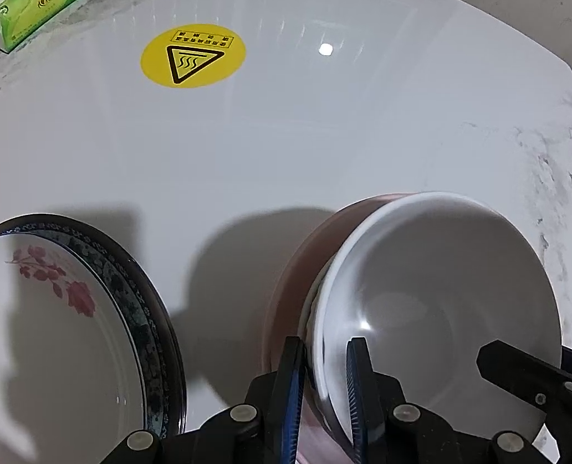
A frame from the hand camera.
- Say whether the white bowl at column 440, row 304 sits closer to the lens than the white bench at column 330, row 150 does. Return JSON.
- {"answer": true}
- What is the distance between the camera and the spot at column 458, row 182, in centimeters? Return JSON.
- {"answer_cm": 27.4}
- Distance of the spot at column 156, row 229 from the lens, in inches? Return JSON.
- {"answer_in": 8.4}
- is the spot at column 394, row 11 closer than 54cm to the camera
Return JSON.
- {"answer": true}
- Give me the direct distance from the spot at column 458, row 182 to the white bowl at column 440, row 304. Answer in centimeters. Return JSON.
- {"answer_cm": 16.4}
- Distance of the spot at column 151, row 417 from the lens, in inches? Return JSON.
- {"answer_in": 5.6}
